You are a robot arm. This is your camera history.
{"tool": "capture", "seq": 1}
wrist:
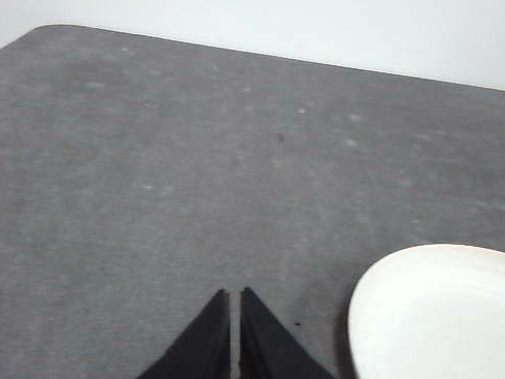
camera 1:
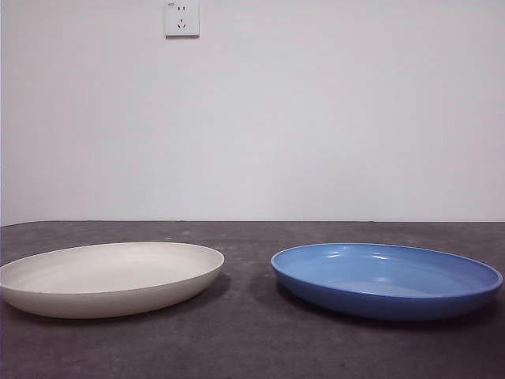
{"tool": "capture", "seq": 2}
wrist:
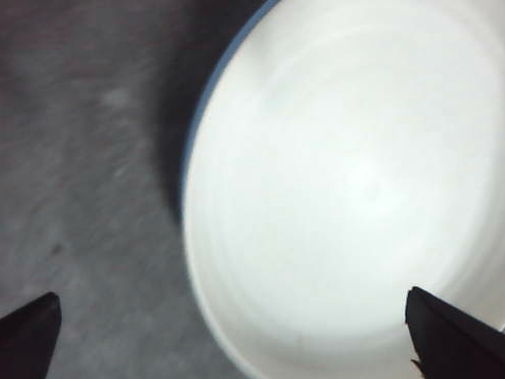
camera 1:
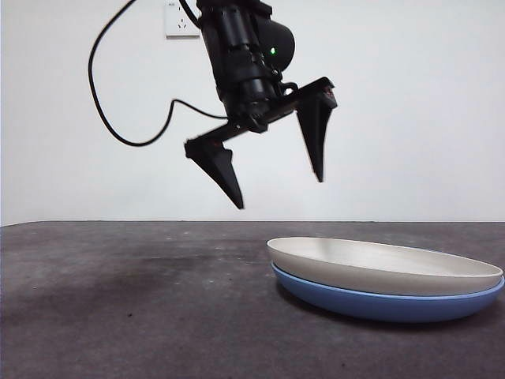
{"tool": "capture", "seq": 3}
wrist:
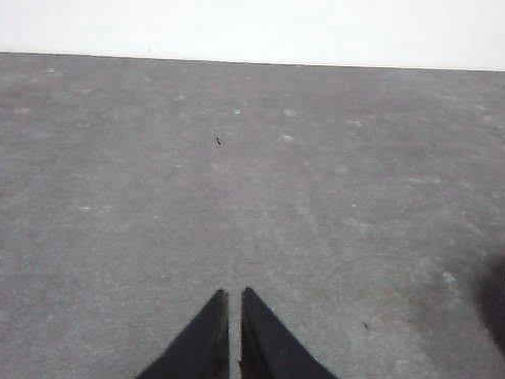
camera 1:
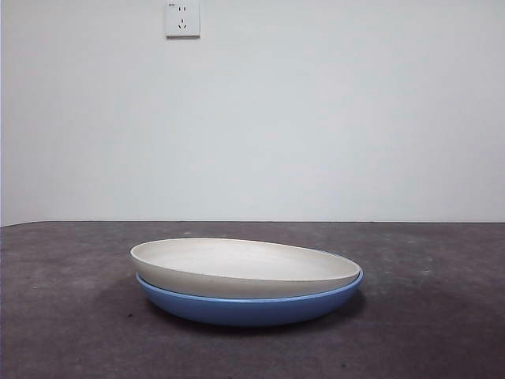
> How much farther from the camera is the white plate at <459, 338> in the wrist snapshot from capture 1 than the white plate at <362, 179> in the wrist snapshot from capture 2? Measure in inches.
2.4 in.
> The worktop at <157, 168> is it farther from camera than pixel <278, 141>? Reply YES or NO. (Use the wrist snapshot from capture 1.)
NO.
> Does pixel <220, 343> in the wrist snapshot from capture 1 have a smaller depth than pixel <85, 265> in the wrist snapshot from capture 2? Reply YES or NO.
YES.
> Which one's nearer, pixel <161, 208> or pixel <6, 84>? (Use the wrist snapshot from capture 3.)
Pixel <161, 208>.
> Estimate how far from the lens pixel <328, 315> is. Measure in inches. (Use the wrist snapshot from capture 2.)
Approximately 9.6 in.
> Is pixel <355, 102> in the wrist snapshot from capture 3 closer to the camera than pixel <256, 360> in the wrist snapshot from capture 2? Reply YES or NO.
NO.
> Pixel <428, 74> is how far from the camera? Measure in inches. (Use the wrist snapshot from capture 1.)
Approximately 29.1 in.
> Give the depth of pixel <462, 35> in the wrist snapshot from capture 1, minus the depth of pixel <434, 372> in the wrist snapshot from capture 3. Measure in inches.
17.5 in.
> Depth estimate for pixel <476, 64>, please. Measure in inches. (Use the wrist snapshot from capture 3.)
Approximately 31.1 in.
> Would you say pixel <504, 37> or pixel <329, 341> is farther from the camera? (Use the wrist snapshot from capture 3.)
Pixel <504, 37>.
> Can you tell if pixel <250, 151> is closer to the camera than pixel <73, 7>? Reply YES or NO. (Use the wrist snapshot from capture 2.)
NO.
